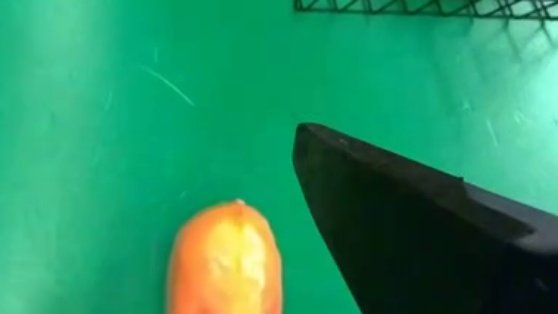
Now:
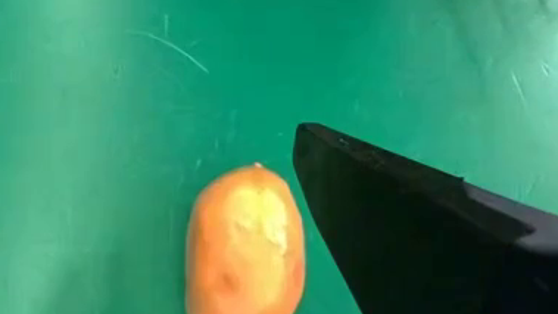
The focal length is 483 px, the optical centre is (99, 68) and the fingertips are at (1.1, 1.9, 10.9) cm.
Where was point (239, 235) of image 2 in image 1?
[218, 270]
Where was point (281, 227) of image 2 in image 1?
[260, 264]
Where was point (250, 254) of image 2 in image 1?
[228, 291]
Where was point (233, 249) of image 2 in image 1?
[212, 285]
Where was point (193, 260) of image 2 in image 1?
[174, 292]
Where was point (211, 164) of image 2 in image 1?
[194, 196]
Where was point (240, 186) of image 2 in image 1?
[221, 222]
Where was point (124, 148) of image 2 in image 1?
[110, 176]
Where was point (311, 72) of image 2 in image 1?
[295, 110]
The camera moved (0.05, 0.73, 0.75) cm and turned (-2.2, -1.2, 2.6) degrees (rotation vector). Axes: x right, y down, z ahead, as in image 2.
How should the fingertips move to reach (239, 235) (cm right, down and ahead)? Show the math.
In image 1: (218, 270)
Lens distortion: small
Without the rotation = (218, 270) rotated by (2.2, 1.2, -2.6) degrees = (235, 244)
Parallax in y = 244 - 235 = 9 px, too small to triangulate
Estimated depth ≈ 23.1 cm
Right of the camera = (x - centre x) × depth / focal length = (239 - 99) × 23.1 / 483 = 6.7 cm
Down from the camera = (y - centre y) × depth / focal length = (235 - 68) × 23.1 / 483 = 8.0 cm
From the fingertips = (right, down, depth) - fingertips = (6.7, 8.0, 23.1) - (1.1, 1.9, 10.9) = (5.6, 6.1, 12.2) cm
Between the fingers? no
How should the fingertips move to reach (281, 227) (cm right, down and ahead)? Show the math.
In image 1: (260, 264)
Lens distortion: small
Without the rotation = (260, 264) rotated by (2.2, 1.2, -2.6) degrees = (277, 236)
Parallax in y = 236 - 227 = 9 px, too small to triangulate
Estimated depth ≈ 23.3 cm
Right of the camera = (x - centre x) × depth / focal length = (281 - 99) × 23.3 / 483 = 8.8 cm
Down from the camera = (y - centre y) × depth / focal length = (227 - 68) × 23.3 / 483 = 7.7 cm
From the fingertips = (right, down, depth) - fingertips = (8.8, 7.7, 23.3) - (1.1, 1.9, 10.9) = (7.7, 5.8, 12.4) cm
Between the fingers? no
